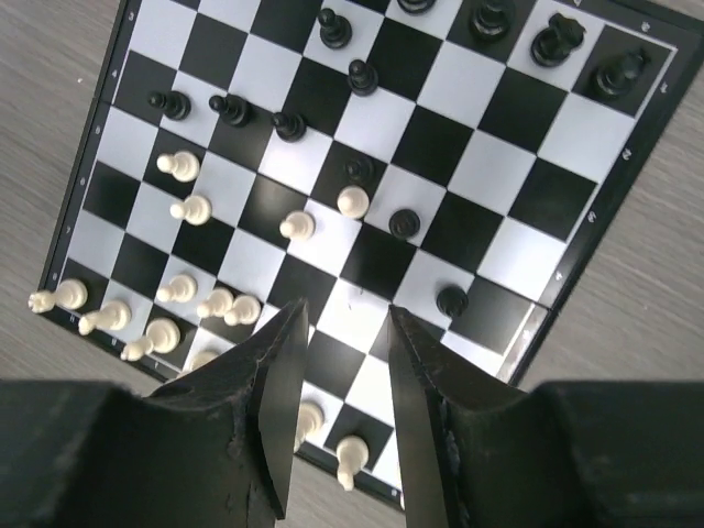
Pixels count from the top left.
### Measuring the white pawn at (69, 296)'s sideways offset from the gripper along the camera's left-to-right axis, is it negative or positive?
negative

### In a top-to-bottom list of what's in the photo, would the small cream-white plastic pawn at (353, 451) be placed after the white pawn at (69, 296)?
yes

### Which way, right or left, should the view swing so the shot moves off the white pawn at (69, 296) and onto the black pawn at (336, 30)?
right

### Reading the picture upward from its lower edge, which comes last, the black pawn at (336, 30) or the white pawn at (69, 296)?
the black pawn

